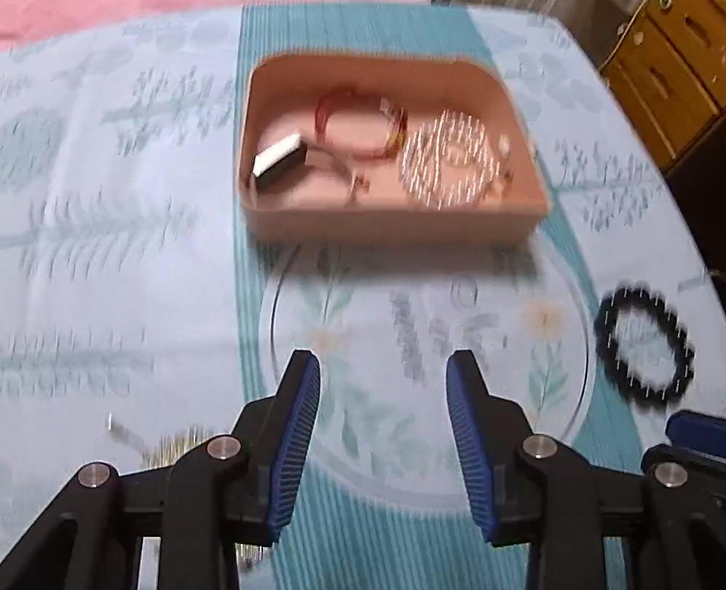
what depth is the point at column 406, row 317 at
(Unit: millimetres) 257 mm, roughly.
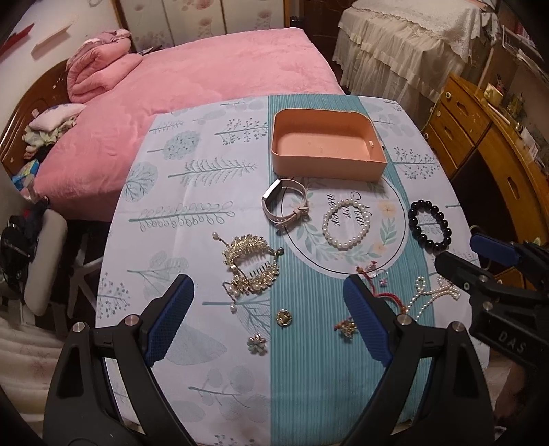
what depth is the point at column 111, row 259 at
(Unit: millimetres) 276 mm, roughly.
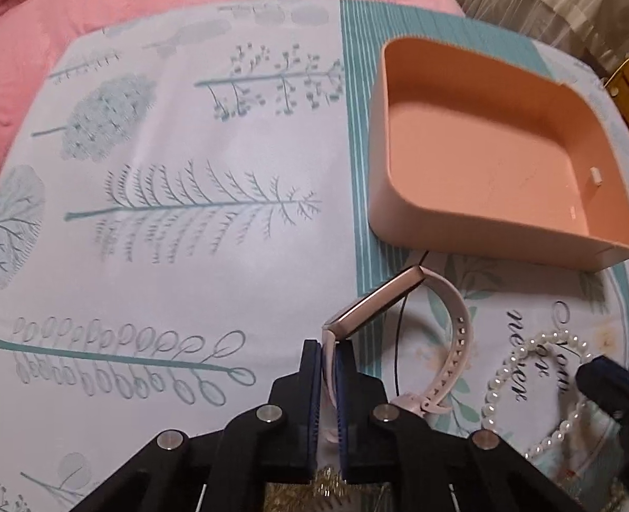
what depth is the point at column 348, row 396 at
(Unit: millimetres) 83 mm, roughly.
